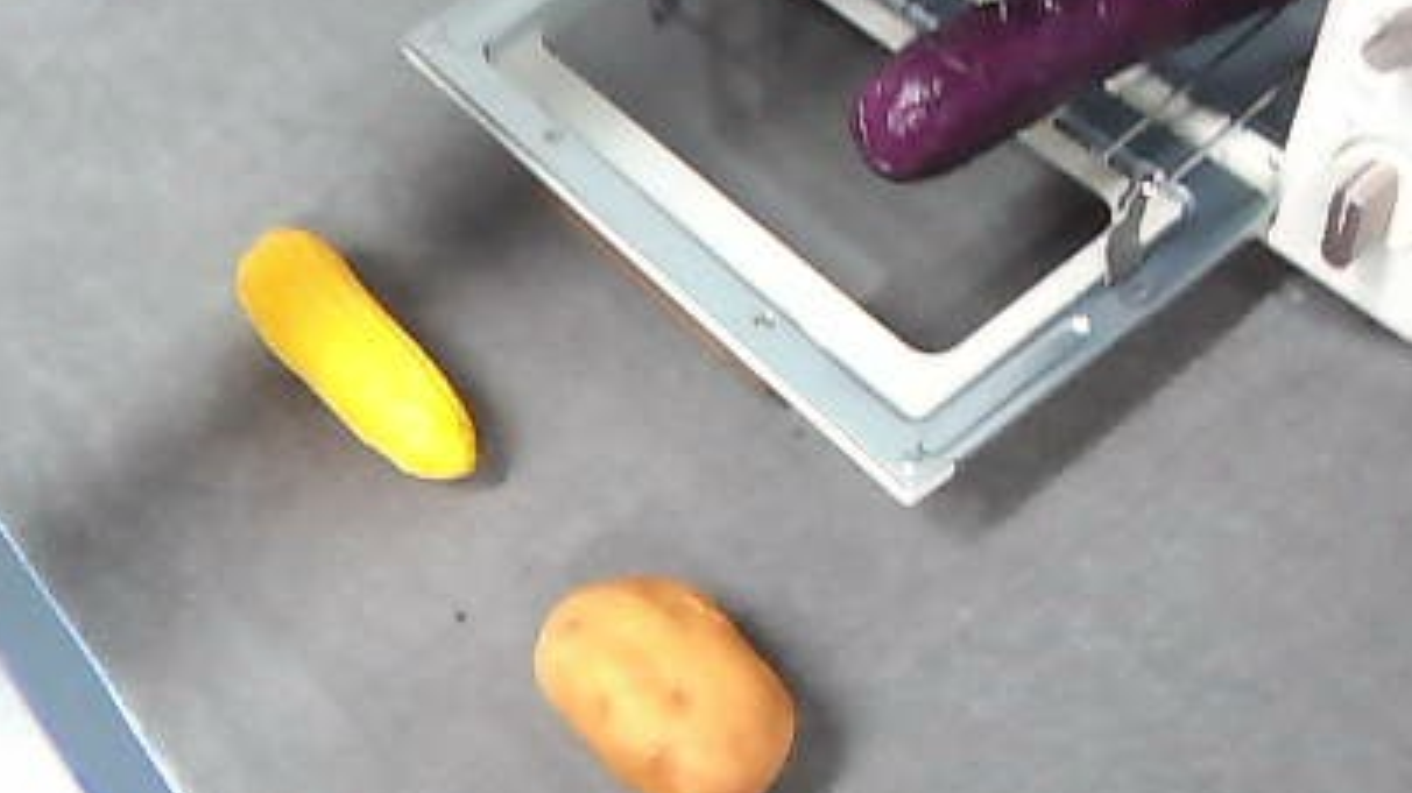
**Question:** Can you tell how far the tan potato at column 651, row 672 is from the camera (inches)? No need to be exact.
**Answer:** about 19 inches

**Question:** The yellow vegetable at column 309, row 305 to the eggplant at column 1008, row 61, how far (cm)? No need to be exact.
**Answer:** about 26 centimeters

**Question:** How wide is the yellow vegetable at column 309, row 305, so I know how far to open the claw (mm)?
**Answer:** about 39 millimeters

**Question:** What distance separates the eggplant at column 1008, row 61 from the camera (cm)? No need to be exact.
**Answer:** about 47 centimeters

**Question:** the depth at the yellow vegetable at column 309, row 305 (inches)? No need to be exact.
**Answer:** about 24 inches

